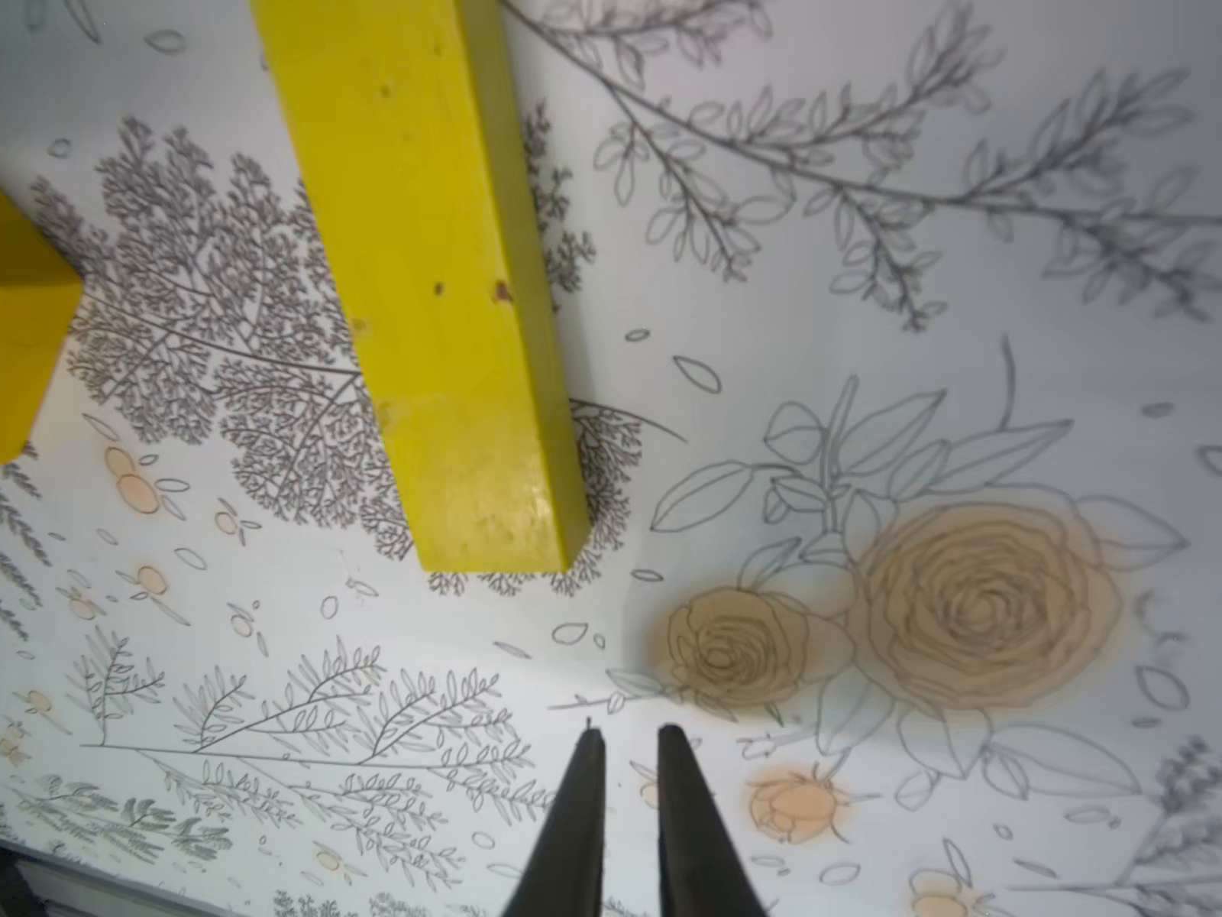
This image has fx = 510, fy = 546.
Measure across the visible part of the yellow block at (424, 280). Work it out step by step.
Real span ≈ 3.0 cm
Edge pixels: (341, 296), (541, 259)
Span in pixels = √((541 − 341)² + (296 − 259)²) = 203 px
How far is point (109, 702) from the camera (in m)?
0.156
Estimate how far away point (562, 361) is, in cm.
8.6
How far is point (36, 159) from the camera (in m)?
0.095
